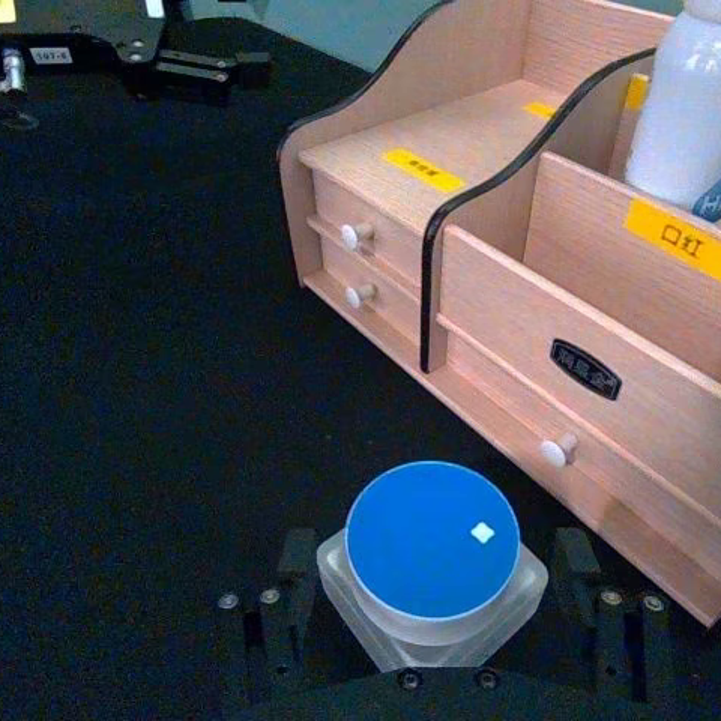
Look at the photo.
For the round blue lid, the width is 2.1 in.
Along the camera's viewing axis, the round blue lid is 7.2 in out.
